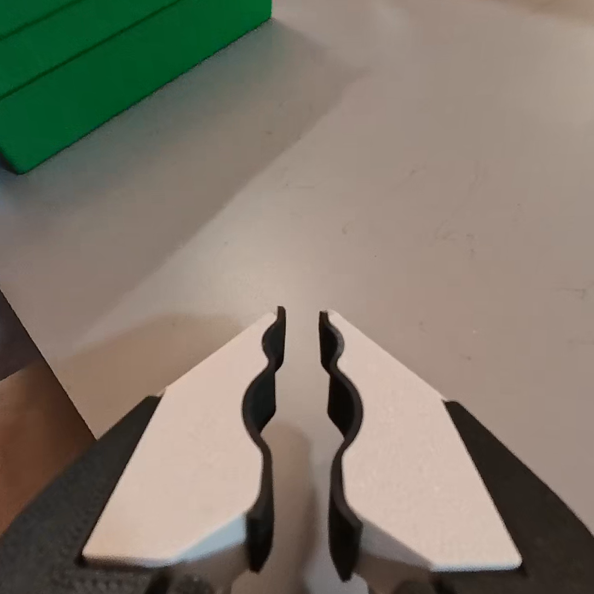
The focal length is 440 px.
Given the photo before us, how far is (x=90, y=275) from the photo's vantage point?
25.1 centimetres

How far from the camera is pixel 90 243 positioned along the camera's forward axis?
10.57 inches

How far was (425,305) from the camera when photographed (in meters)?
0.206

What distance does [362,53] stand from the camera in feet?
1.213

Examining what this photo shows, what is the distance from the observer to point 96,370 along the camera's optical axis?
20.8 cm

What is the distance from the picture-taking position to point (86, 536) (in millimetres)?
63

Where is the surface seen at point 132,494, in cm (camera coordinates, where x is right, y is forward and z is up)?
(-2.7, 7.0, -3.3)

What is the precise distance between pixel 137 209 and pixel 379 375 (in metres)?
0.228

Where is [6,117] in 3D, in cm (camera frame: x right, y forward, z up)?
(-18.1, 29.7, 10.8)

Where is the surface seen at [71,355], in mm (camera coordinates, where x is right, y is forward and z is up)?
(-111, 216, -31)

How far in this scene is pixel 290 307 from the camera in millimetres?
217

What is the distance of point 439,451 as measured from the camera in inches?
3.06

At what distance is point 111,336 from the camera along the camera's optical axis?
0.221m
